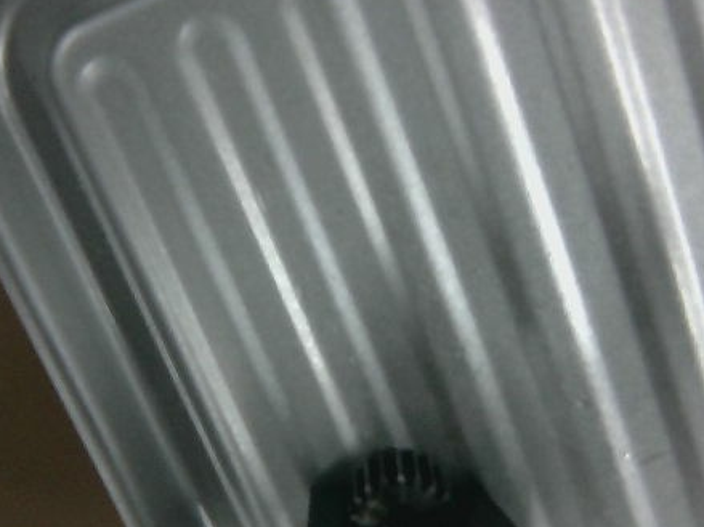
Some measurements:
**What distance separates pixel (512, 457) from the camera?**
14.7 cm

**Work out how far pixel (687, 410) is from the camera's viewpoint.**
14.1 cm

**Estimate the camera's range to pixel (271, 212).**
13.8 cm

